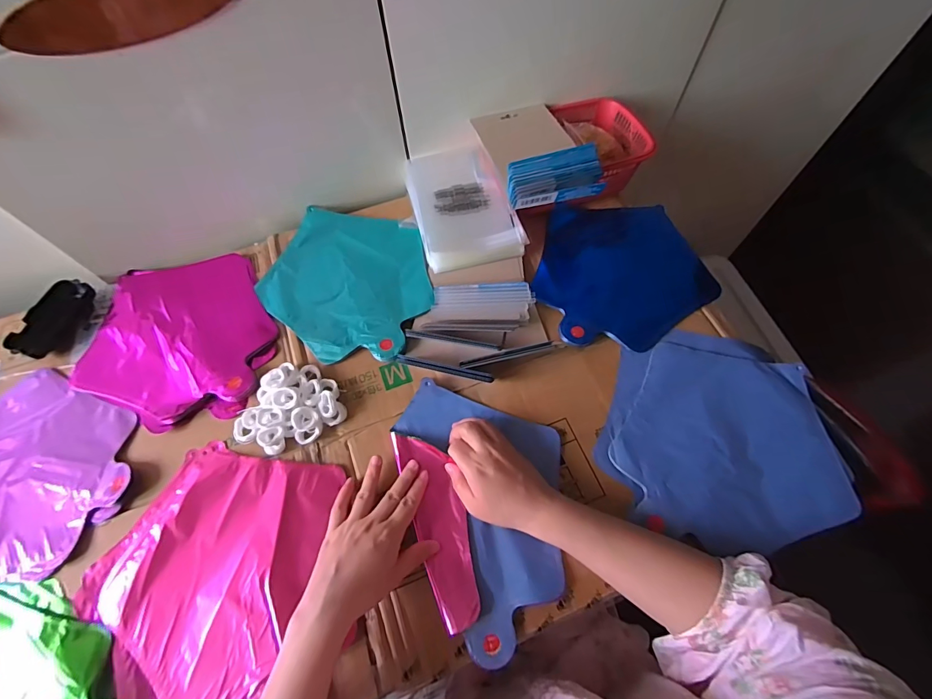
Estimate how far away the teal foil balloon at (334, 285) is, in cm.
55.7
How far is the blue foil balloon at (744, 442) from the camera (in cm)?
46.0
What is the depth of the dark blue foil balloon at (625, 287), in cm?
55.1
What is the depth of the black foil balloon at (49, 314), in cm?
53.8
